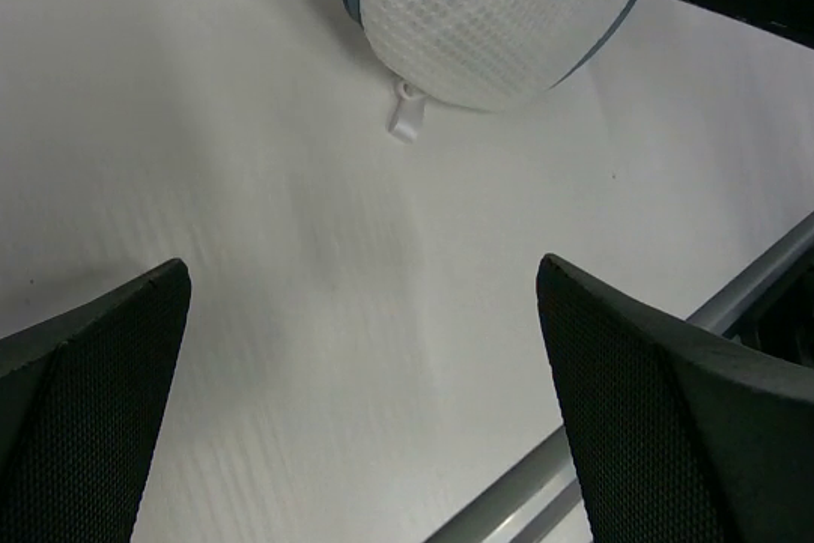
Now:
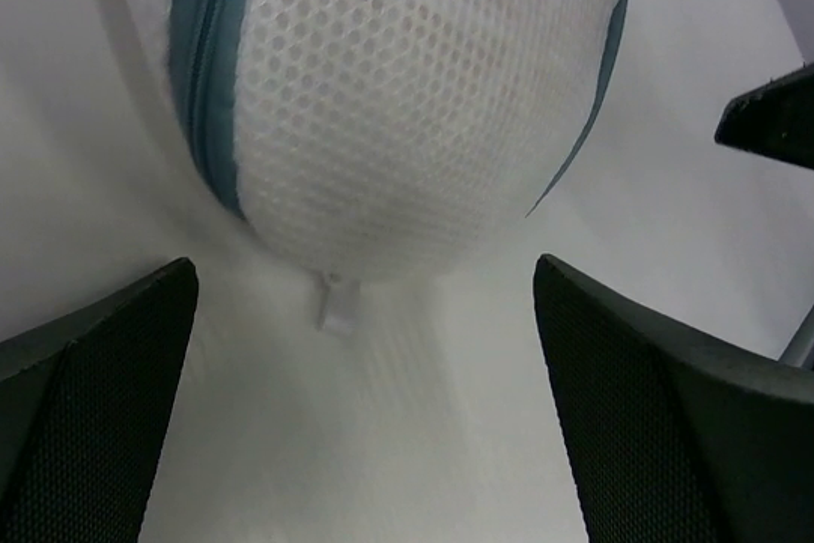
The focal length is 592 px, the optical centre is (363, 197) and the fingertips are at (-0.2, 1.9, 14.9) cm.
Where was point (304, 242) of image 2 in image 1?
[399, 43]
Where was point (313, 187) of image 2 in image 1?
out of view
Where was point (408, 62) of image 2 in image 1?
out of view
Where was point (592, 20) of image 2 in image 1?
out of view
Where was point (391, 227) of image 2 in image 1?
[465, 45]
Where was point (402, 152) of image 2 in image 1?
out of view
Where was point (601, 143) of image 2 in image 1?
[627, 41]
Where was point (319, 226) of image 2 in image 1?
[414, 30]
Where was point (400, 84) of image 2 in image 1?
out of view
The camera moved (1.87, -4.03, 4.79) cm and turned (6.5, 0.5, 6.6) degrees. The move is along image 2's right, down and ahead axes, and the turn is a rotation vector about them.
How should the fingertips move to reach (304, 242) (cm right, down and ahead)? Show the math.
In image 1: (399, 43)
Lens distortion: small
With the camera's turn undone = (399, 43) rotated by (-6.5, -0.5, -6.6) degrees = (379, 110)
Shift in y = 110 - 242 = -132 px
Pixels from centre = 110 - 197 = -87 px
Depth = (focal length · move down - pixels from centre · move ahead) / shift = (592 · (-4.03) - (-87) · 4.79) / (-132) = (-2385.76 - (-416.73)) / (-132) = -1969.03 / (-132) = 14.9 cm
Right of the camera = (x - centre x) · depth / focal length = (304 - 363) · 14.9 / 592 = -1.5 cm
Down from the camera = (y - centre y) · depth / focal length = (242 - 197) · 14.9 / 592 = 1.1 cm
From the fingertips = (right, down, depth) - fingertips = (-1.5, 1.1, 14.9) - (-0.2, 1.9, 14.9) = (-1.3, -0.8, 0.0) cm
Would closing now pinch that exact spot? maybe
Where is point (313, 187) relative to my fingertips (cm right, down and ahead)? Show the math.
In image 1: out of view, so can't triangulate
Depth ≈ 13.4 cm
Right of the camera = (x - centre x) · depth / focal length = (313 - 363) · 13.4 / 592 = -1.1 cm
Down from the camera = (y - centre y) · depth / focal length = (187 - 197) · 13.4 / 592 = -0.2 cm
From the fingertips = (right, down, depth) - fingertips = (-1.1, -0.2, 13.4) - (-0.2, 1.9, 14.9) = (-0.9, -2.1, -1.5) cm
Would closing now pinch that exact spot? no
